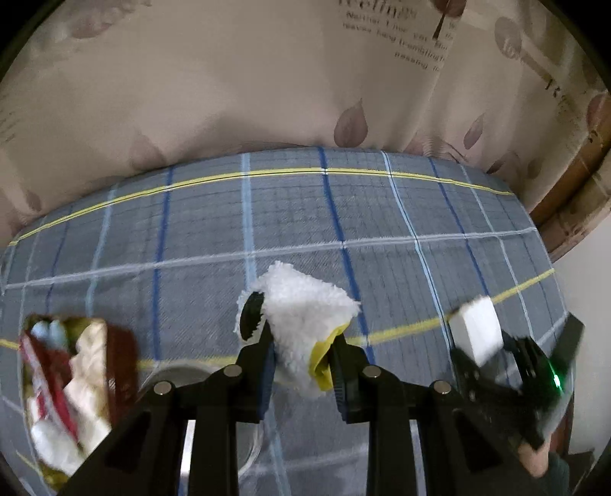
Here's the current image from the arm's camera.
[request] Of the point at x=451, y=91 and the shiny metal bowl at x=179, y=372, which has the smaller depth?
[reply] It's the shiny metal bowl at x=179, y=372.
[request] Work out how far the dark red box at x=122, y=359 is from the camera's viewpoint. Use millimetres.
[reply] Looks like 165 mm.
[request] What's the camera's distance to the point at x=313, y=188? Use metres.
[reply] The depth is 0.288 m.
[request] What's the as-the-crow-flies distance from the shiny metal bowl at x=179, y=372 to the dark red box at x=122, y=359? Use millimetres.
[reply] Roughly 63 mm in a straight line.
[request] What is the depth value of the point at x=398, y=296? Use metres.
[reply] Its depth is about 0.241 m.
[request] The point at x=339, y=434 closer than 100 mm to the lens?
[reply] No.
